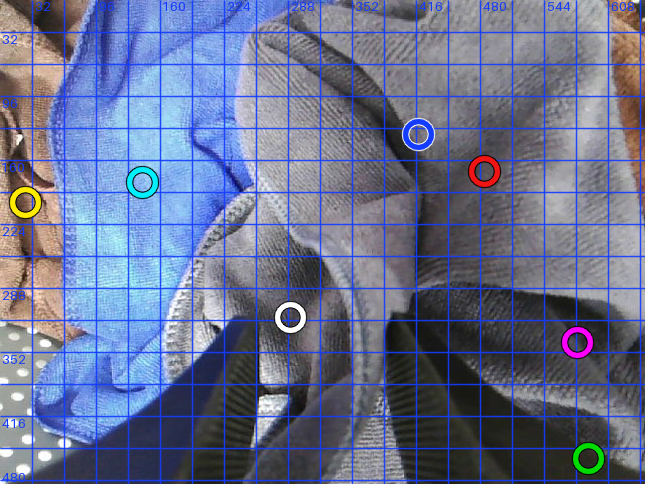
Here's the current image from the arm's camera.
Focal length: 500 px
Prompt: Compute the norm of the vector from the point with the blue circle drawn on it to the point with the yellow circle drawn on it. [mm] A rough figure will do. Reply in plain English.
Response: Around 184 millimeters, point to point.

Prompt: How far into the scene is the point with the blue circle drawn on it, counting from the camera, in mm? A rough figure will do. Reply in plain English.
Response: Approximately 145 millimeters.

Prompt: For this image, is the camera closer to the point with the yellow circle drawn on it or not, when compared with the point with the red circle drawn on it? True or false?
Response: false

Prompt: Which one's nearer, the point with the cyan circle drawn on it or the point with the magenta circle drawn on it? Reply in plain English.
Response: The point with the magenta circle drawn on it is the nearer one.

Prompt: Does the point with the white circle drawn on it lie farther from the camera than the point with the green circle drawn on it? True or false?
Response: true

